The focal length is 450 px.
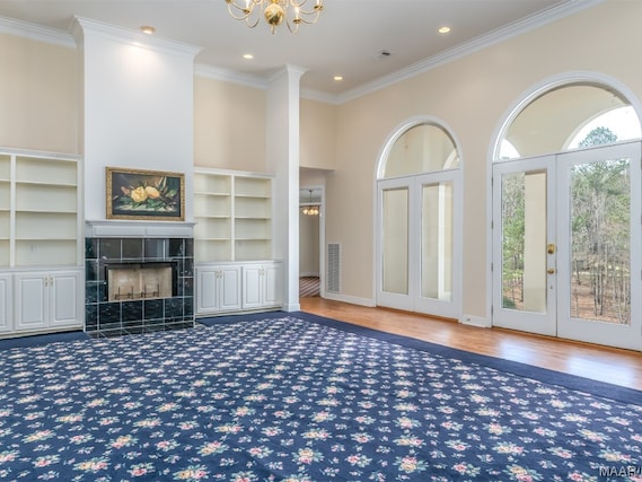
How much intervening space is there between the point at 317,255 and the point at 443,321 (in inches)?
352

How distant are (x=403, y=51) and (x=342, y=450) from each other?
6.17 m

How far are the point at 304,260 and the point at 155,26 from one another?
33.5 feet

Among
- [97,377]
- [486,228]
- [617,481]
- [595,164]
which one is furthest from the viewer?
[486,228]

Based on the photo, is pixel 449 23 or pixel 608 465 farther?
pixel 449 23

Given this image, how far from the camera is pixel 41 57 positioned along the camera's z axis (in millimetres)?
6249

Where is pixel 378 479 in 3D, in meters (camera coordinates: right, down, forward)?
(0.30, 1.24, 2.36)

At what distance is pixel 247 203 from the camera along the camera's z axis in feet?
26.7

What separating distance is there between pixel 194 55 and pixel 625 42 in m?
5.76

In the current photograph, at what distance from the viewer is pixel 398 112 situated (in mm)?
8032

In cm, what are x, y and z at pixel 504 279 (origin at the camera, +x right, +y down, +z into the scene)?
(258, 54, 641)

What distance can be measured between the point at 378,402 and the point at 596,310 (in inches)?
137

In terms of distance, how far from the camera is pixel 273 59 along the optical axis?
7.35 m

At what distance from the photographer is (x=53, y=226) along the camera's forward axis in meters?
6.22

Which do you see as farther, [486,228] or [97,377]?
[486,228]

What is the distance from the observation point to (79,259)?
244 inches

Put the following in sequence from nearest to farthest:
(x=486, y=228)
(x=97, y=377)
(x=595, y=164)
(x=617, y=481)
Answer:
(x=617, y=481) → (x=97, y=377) → (x=595, y=164) → (x=486, y=228)

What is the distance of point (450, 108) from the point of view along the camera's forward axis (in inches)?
281

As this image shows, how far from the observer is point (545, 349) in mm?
5262

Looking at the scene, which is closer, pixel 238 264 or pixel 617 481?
pixel 617 481

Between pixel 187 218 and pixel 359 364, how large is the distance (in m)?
3.75

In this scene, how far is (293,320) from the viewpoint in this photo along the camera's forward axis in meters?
6.99

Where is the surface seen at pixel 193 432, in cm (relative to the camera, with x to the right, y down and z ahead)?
(-82, 123, 287)
